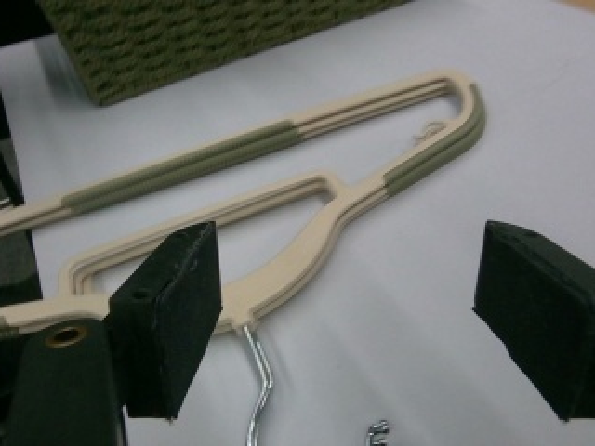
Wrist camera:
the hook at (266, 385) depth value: 7 inches
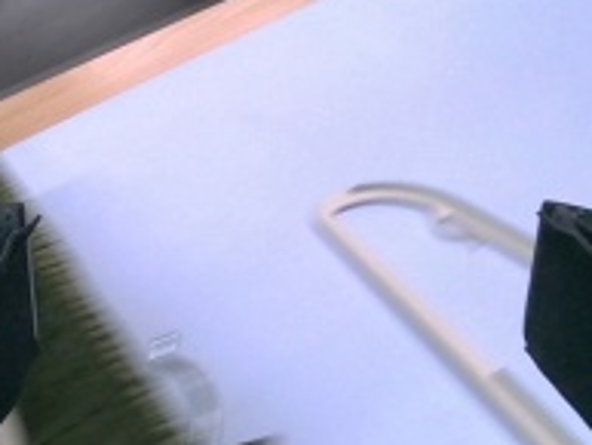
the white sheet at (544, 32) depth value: 20 inches
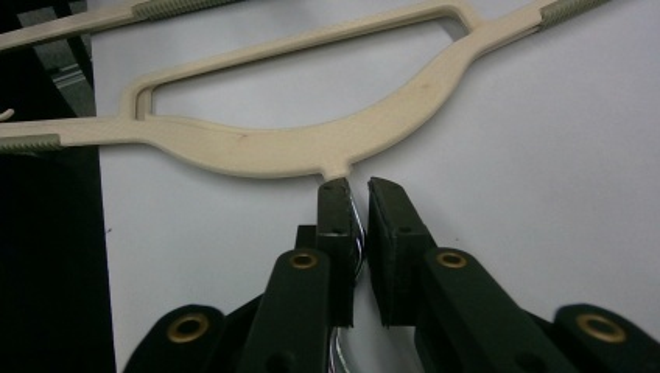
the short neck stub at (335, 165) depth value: 4 inches
